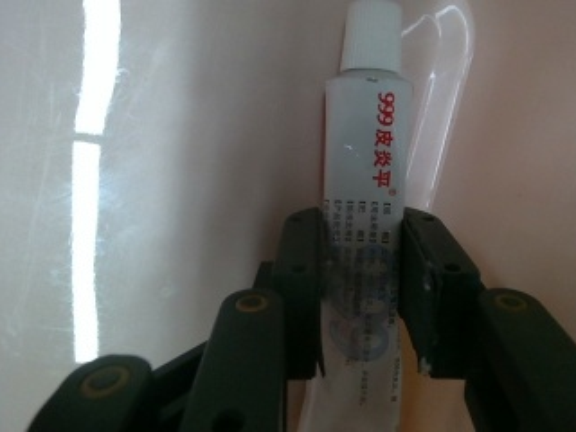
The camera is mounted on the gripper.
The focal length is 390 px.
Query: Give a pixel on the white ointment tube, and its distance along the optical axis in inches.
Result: (364,153), 3 inches
